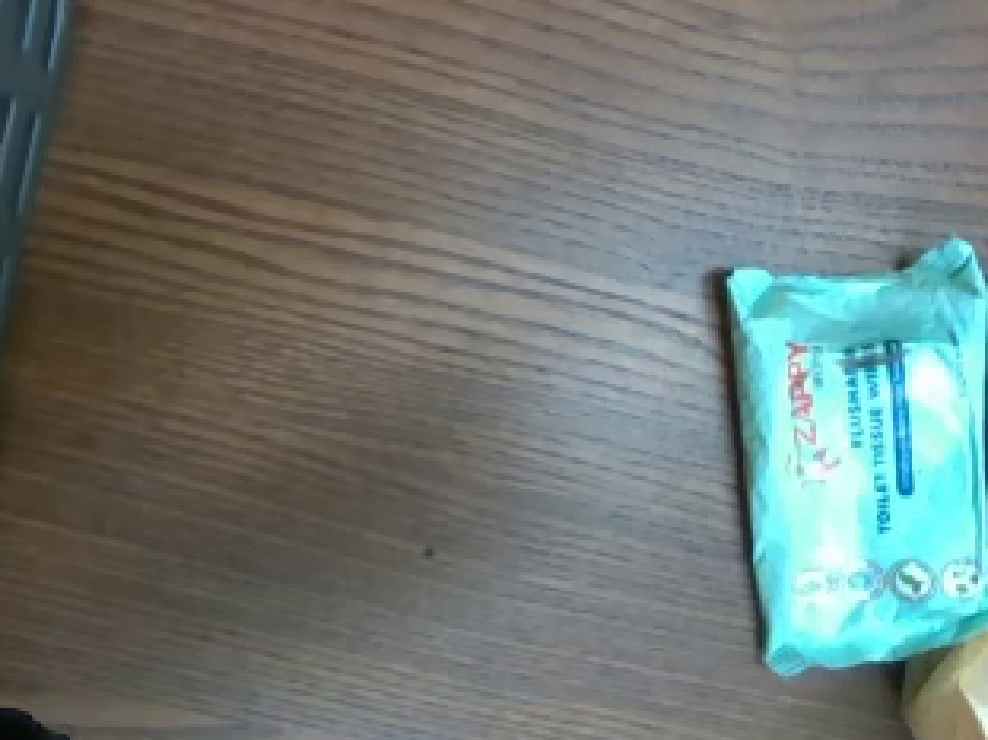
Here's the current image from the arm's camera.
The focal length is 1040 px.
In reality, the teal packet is 0.07 m wide.
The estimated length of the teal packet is 0.12 m.
